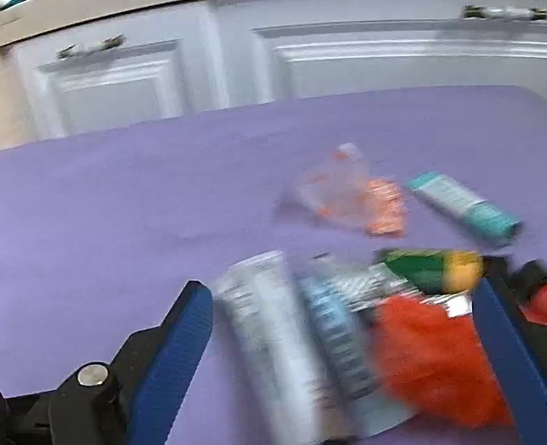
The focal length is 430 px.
Q1. Estimate the distance from the camera to the green-yellow wrapper at pixel 433,268. Round it. Spell it out.
A1. Twenty centimetres

Q2. depth from camera for the orange crumpled bag at pixel 433,364
Round it. Spell it out.
A2. Fourteen centimetres

Q3. Which one's further back, pixel 483,81 or the teal tube at pixel 464,207?
A3. Pixel 483,81

Q4. If you measured from the camera, how much farther would the purple table at pixel 56,237 be than pixel 183,375? Round it. Spell it out.
A4. Twenty centimetres

Q5. Estimate the distance from the camera to the white tube at pixel 277,357. Round it. Spell it out.
A5. Sixteen centimetres

Q6. What distance separates pixel 59,97 from the camera? Round it. Spell it out.
A6. Sixty-four centimetres

Q7. What depth does the camera see pixel 399,56 at? Round it. Spell it out.
A7. Fifty-two centimetres

Q8. More than 50 centimetres between the camera and pixel 534,258?
A8. No

